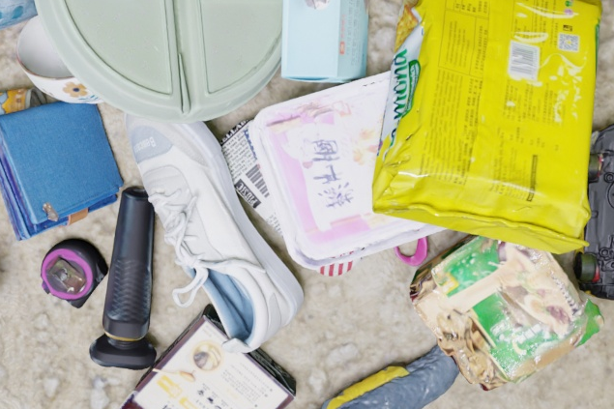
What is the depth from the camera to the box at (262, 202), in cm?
78.8
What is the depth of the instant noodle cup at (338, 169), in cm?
73.4
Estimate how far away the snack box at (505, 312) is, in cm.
74.3
